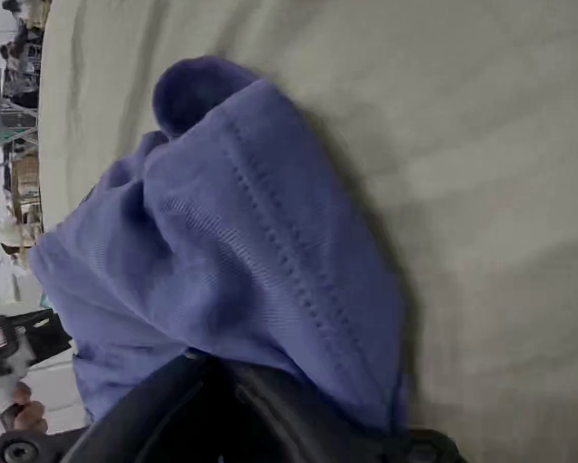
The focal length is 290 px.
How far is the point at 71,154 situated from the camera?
0.273m

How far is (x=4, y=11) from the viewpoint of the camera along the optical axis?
121.94 inches

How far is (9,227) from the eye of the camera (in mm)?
2527

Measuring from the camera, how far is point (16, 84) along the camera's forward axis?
3685 mm

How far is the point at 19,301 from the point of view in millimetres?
2980

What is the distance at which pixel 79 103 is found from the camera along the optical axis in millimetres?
240

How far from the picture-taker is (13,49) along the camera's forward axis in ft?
8.813
